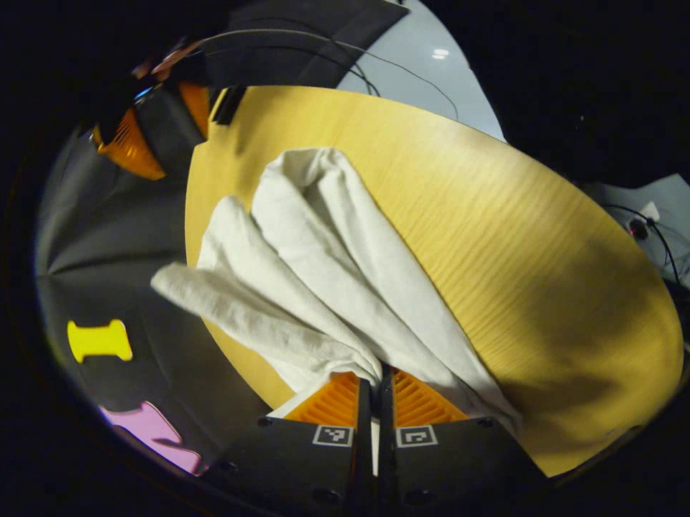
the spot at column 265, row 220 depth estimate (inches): 5.7
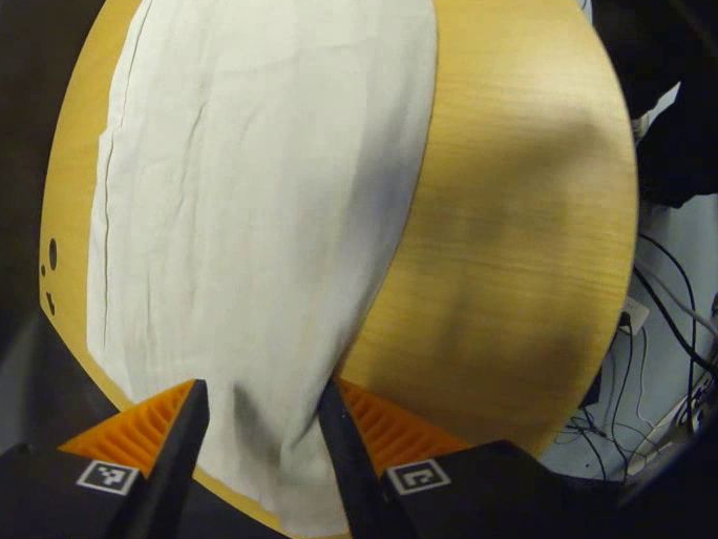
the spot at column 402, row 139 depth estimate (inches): 4.9
